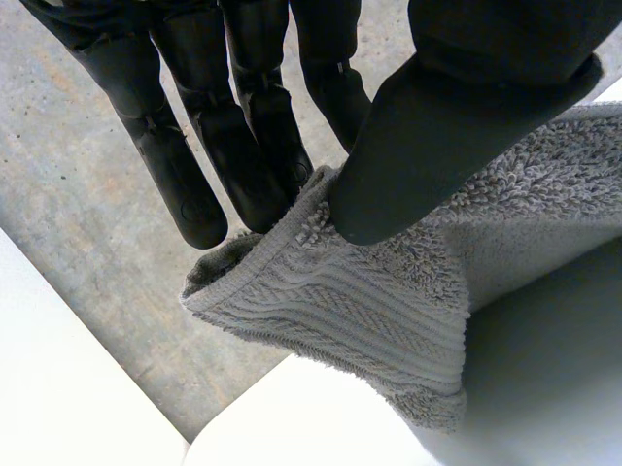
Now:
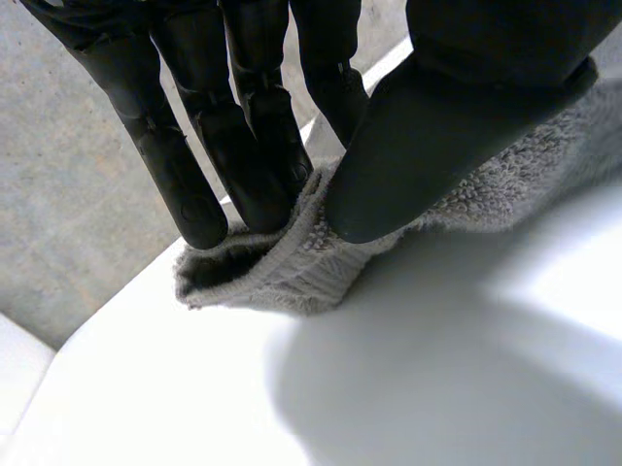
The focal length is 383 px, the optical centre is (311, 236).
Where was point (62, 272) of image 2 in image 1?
[202, 368]
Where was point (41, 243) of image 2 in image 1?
[189, 341]
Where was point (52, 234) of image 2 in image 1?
[199, 334]
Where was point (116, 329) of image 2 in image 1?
[245, 441]
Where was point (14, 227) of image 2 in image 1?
[171, 327]
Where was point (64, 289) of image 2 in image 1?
[202, 384]
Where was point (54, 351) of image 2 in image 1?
[189, 443]
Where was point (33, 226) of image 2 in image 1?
[185, 327]
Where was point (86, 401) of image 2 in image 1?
out of view
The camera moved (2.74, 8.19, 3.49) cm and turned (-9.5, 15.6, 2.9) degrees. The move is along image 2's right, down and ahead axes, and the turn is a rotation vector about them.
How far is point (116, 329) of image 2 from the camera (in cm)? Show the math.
Same point in image 1: (245, 441)
Lens distortion: small
Without the rotation = (245, 441) rotated by (9.5, -15.6, -2.9) degrees = (148, 384)
Shift in y = 384 − 329 = 55 px
Pixels from centre = 384 − 236 = 148 px
Depth = (focal length × move down − pixels from centre × move ahead) ÷ shift = (383 × 8.19 − 148 × 3.49) ÷ 55 = (3136.77 − 516.52) ÷ 55 = 2620.25 ÷ 55 = 47.6 cm
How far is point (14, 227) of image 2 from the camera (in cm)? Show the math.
Same point in image 1: (171, 327)
Lens distortion: small
Without the rotation = (171, 327) rotated by (9.5, -15.6, -2.9) degrees = (47, 281)
Shift in y = 281 − 227 = 54 px
Pixels from centre = 281 − 236 = 45 px
Depth = (focal length × move down − pixels from centre × move ahead) ÷ shift = (383 × 8.19 − 45 × 3.49) ÷ 54 = (3136.77 − 157.05) ÷ 54 = 2979.72 ÷ 54 = 55.2 cm
